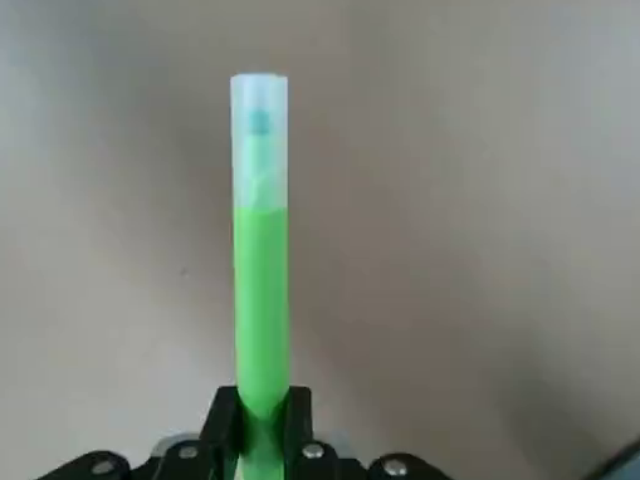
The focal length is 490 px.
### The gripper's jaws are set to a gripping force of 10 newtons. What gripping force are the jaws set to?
10 newtons

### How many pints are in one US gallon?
There are 8 pints in one US gallon.

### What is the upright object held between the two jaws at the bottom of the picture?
a green highlighter or marker

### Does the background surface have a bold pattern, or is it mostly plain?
mostly plain

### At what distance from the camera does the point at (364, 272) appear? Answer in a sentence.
Its depth is about 0.352 metres.

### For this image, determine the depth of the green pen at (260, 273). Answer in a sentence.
It's about 0.134 metres away.

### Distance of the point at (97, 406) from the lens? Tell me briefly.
About 0.354 metres from the camera.

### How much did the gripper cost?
The photo doesn't show what the gripper cost, so I can't tell.

